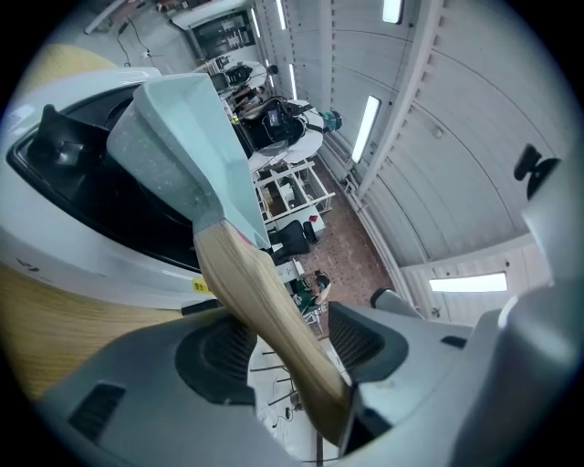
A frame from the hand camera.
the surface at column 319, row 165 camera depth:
361 cm
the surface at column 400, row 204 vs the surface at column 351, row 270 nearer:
the surface at column 400, row 204
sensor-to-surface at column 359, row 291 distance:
269 cm
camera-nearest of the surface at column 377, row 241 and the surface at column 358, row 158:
the surface at column 358, row 158
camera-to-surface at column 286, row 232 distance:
198 cm
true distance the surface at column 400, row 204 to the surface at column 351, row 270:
165 cm
